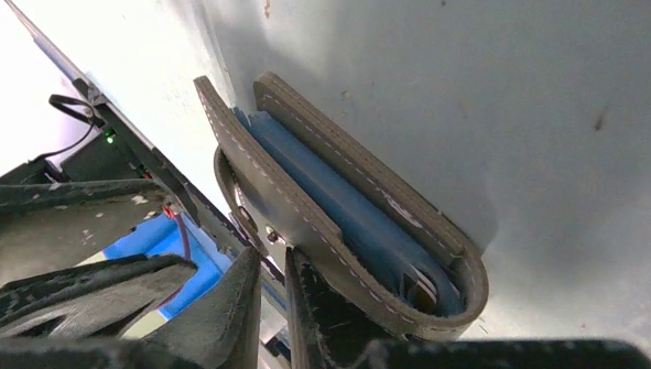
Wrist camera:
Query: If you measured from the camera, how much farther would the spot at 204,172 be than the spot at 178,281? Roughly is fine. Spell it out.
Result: Five inches.
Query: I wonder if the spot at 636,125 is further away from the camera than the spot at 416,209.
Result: No.
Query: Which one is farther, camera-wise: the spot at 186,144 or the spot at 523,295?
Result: The spot at 186,144.
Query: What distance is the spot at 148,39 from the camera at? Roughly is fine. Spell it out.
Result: Seven inches.
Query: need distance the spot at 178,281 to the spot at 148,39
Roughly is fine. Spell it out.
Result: Four inches.
